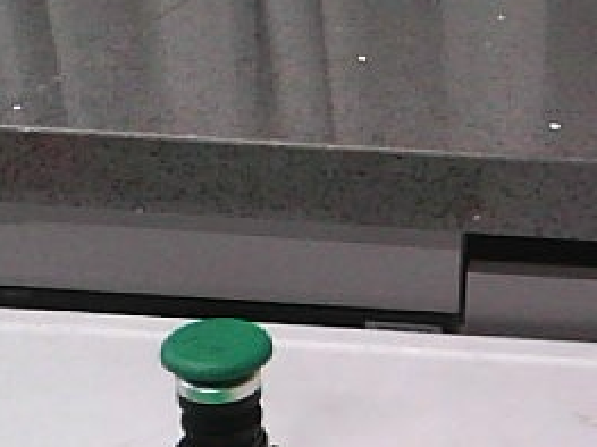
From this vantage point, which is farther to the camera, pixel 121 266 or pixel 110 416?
pixel 121 266

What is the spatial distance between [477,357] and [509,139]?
10.5 cm

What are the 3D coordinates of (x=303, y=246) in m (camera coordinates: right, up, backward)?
(0.002, -0.011, -0.556)

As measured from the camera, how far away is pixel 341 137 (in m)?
0.53

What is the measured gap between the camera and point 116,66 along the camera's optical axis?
64.7 centimetres

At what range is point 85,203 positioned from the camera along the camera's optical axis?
1.819 ft

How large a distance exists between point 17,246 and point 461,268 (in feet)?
0.73

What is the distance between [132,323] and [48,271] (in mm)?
54

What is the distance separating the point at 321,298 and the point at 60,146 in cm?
14.4

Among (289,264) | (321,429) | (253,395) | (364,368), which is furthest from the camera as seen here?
(289,264)

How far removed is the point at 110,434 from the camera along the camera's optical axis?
48.0cm

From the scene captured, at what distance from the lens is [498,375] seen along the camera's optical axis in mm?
512

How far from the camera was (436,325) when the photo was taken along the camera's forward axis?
56.2 centimetres

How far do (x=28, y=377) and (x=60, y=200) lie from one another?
0.09m

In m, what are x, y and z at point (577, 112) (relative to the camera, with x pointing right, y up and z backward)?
(0.142, 0.057, -0.564)

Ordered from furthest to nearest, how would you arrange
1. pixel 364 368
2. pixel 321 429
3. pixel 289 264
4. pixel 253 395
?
1. pixel 289 264
2. pixel 364 368
3. pixel 321 429
4. pixel 253 395

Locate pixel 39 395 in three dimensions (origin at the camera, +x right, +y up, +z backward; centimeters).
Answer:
(-11.3, -7.7, -51.2)

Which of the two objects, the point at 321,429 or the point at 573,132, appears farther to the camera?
the point at 573,132

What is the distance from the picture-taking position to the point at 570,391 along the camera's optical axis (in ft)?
1.62

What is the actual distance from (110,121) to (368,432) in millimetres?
199

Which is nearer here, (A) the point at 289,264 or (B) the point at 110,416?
(B) the point at 110,416

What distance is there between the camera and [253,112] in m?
0.57

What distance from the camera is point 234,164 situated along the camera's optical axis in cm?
53.0
